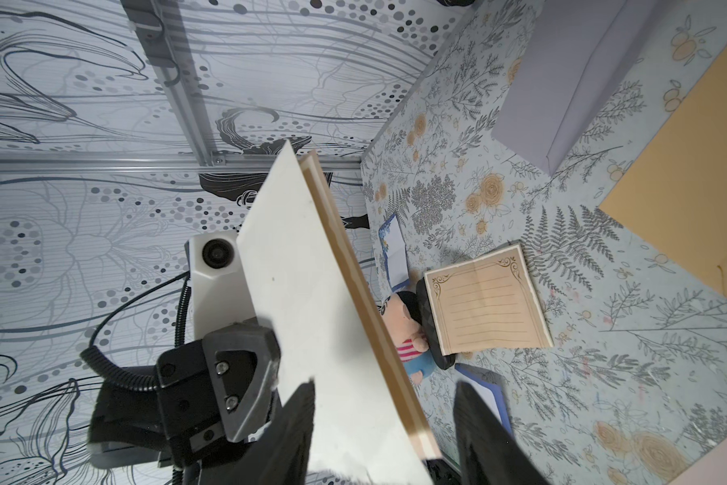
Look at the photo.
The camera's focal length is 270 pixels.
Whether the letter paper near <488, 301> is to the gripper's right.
Yep
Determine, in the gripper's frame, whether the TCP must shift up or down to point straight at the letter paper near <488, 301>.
Move down.
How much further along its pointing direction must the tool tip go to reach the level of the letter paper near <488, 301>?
That'd be 28.7 centimeters.
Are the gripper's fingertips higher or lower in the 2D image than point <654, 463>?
In the 2D image, the gripper's fingertips appear higher than point <654, 463>.
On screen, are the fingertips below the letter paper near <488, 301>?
Yep.
